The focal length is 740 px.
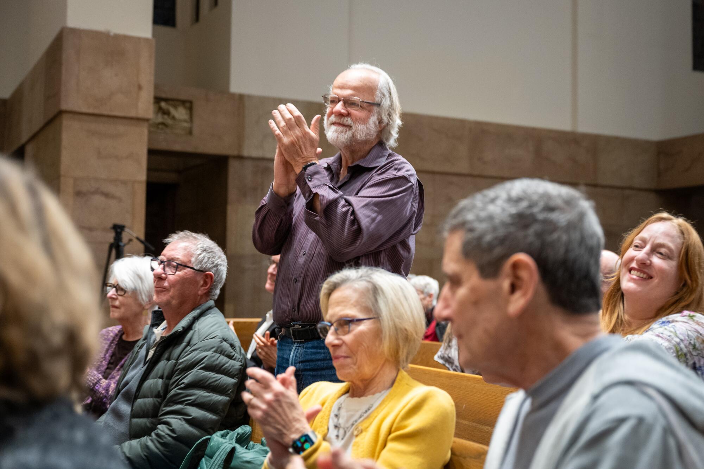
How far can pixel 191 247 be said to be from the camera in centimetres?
348

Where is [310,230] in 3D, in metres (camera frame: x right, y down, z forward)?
(-0.16, -0.02, 2.83)

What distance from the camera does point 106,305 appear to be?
6074 millimetres

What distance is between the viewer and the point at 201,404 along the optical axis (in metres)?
2.90

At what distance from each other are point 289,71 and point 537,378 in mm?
7573

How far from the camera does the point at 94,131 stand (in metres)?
6.64

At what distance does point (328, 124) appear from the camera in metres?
2.88

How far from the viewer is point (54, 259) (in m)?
0.92

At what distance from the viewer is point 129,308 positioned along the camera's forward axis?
13.5ft

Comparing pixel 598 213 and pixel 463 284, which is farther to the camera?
pixel 598 213

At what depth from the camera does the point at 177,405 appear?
2.89 meters

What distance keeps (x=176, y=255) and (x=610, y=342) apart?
2554 millimetres

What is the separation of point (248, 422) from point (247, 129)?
215 inches

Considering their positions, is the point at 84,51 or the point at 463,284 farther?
the point at 84,51

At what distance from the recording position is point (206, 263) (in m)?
3.45

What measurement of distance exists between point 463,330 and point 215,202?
7.54 metres

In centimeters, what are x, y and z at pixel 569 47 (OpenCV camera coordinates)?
(294, -253, 1008)

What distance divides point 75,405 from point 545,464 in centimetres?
70

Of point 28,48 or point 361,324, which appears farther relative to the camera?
point 28,48

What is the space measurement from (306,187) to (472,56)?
24.6ft

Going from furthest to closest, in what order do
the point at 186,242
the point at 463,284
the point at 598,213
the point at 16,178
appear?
the point at 598,213 → the point at 186,242 → the point at 463,284 → the point at 16,178

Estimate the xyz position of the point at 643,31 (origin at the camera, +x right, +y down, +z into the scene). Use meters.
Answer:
(4.09, -2.84, 10.44)

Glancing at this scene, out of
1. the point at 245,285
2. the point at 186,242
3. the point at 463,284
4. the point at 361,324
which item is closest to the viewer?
the point at 463,284
